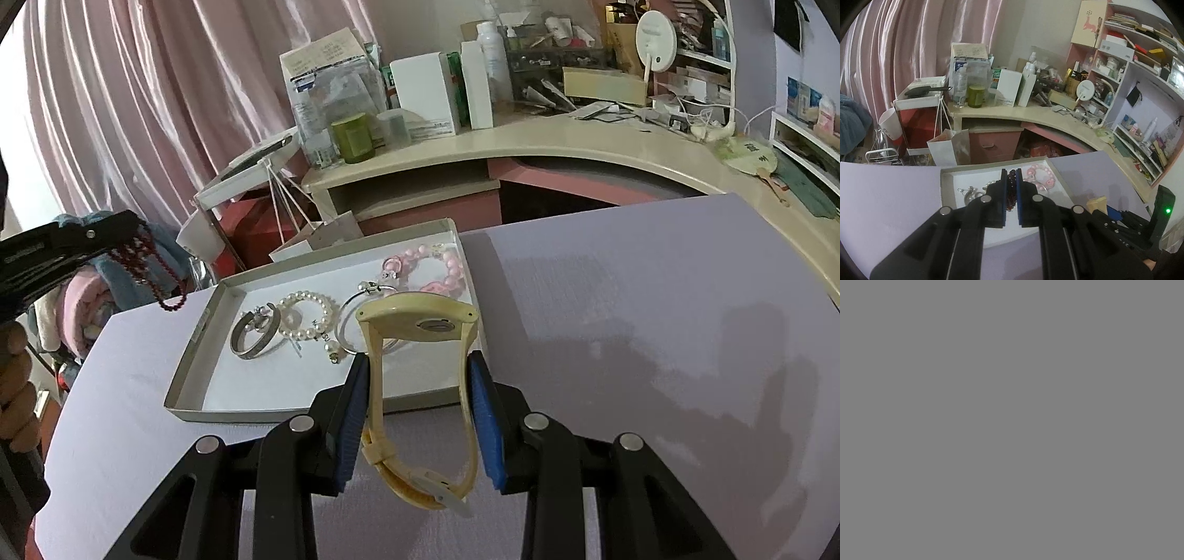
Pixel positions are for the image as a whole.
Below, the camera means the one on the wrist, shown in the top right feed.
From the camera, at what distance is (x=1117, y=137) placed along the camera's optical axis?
27.48 inches

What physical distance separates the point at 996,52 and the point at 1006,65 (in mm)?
129

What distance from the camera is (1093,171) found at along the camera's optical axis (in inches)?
16.52

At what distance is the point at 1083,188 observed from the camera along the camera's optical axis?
1.141 ft

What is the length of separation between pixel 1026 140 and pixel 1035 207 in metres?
1.012

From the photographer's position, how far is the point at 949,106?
1.773ft

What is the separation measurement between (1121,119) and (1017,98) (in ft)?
2.705

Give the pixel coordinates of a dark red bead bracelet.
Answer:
(1011,189)

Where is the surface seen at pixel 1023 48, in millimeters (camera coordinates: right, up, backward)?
(89, 679, -806)

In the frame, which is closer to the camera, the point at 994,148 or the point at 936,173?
the point at 936,173

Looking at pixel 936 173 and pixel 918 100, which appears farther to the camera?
pixel 918 100

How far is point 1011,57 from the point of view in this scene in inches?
32.60

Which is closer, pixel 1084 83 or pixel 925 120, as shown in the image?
pixel 925 120

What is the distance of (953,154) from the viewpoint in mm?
521

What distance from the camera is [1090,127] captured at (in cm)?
78.5

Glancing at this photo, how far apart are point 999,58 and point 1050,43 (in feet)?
1.511

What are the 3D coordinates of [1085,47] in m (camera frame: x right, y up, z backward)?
(0.627, 0.791, -0.784)

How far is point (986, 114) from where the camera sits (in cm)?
57.8
